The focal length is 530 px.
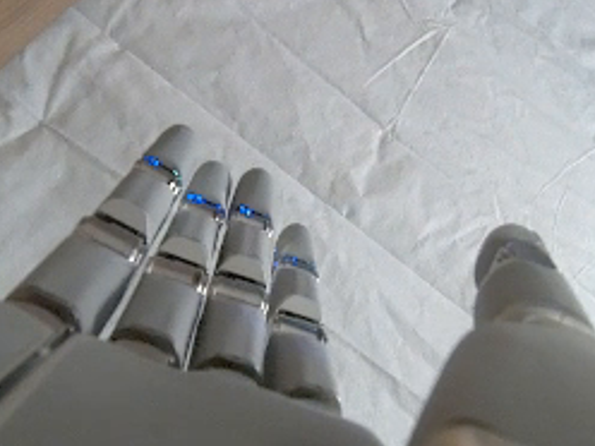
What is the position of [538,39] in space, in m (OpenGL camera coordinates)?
(0.344, 0.240, -0.757)

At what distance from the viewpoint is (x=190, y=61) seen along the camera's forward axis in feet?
1.872

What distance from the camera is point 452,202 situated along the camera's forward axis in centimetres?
64.6

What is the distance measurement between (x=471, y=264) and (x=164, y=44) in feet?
1.373

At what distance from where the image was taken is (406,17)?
2.249 ft

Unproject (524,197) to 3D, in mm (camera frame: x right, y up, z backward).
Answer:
(296, 29, -686)

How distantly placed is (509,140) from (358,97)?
0.221 metres

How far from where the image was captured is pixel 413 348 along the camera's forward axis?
583mm

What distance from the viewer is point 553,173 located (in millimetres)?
713

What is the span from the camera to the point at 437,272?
2.031ft

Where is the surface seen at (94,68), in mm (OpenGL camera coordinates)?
(-198, 139, -533)

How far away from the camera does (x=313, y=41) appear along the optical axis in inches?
24.77

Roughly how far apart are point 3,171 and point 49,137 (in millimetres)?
49

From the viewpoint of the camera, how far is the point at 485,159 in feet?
2.225

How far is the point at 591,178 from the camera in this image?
734 millimetres
